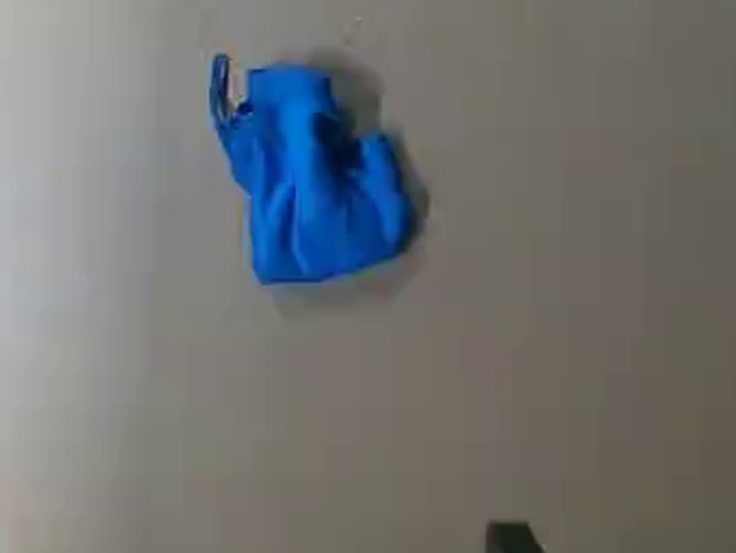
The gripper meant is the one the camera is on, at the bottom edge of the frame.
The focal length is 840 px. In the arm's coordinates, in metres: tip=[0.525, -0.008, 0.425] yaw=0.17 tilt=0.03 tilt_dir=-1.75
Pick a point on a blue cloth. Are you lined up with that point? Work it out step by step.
Blue cloth: at (326, 199)
Going straight down, the gripper lands at: (286, 231)
Offset right in the picture ≈ 0.026 m
Offset up in the picture ≈ 0.021 m
Picture right, in the arm's axes = (cos(yaw), sin(yaw)) = (cos(0.17), sin(0.17)) = (0.986, 0.169)
Picture up, in the arm's axes = (-sin(yaw), cos(yaw)) = (-0.169, 0.986)
Move = offset right * picture right + offset up * picture up = 0.026 * (0.986, 0.169) + 0.021 * (-0.169, 0.986) = (0.022, 0.025) m
Target = tip + move = (0.525, -0.008) + (0.022, 0.025) = (0.547, 0.017) m
Distance to move = sqrt(0.022^2 + 0.025^2) = 0.033 m
Lined up (within 0.02 m)? 0.033 >= 0.02, so no
